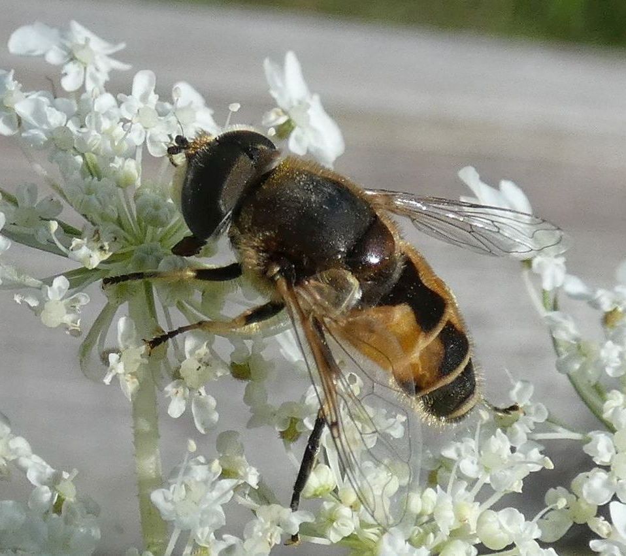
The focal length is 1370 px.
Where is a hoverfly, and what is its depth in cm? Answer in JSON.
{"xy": [343, 285], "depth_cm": 4.1}
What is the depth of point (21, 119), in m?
0.043
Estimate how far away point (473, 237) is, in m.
0.047
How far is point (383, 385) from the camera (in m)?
0.041
